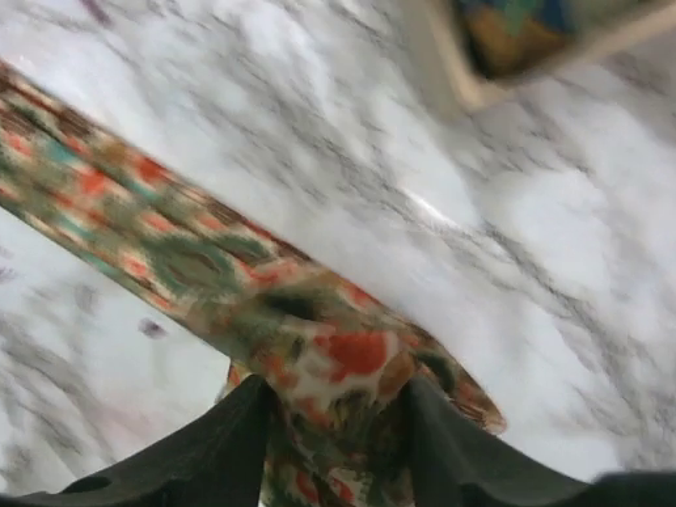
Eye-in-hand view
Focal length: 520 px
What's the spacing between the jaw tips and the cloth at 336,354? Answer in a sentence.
Measured from the fingertips, the cloth at 336,354 is 18 mm away.

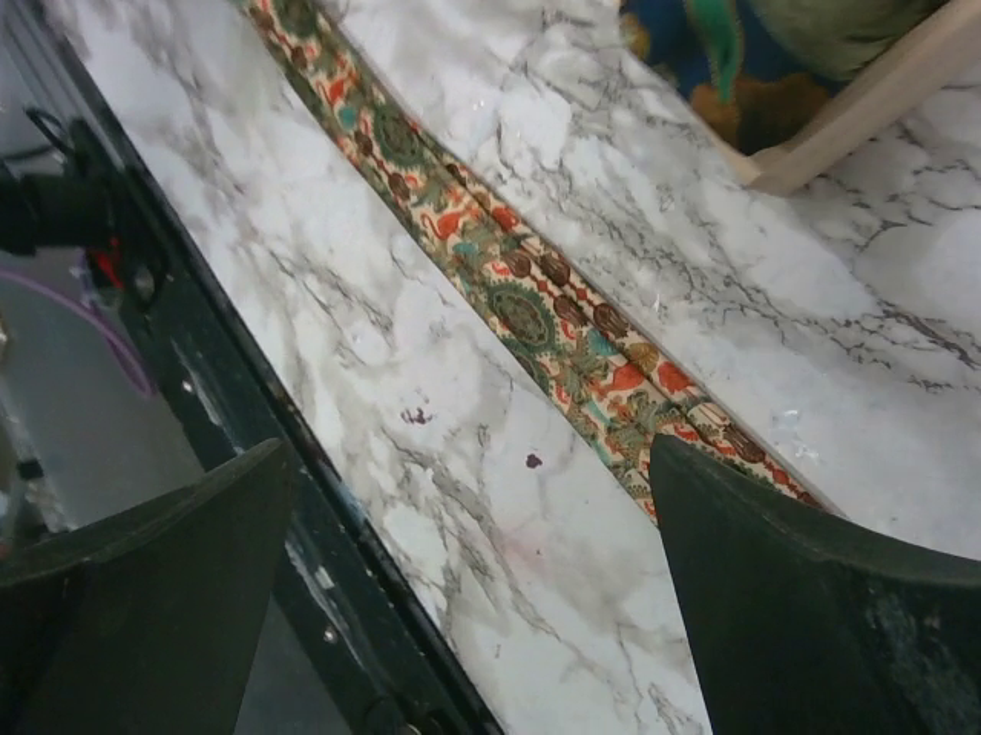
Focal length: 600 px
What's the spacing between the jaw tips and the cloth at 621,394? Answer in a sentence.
Measured from the fingertips, the cloth at 621,394 is 132 mm away.

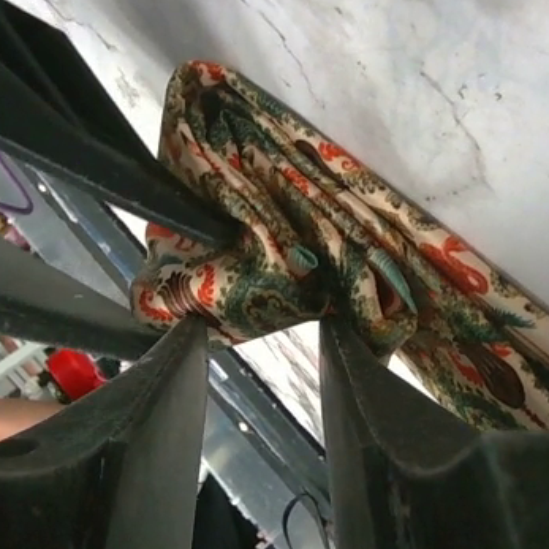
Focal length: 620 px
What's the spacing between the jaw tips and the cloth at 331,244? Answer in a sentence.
Measured from the fingertips, the cloth at 331,244 is 29 mm away.

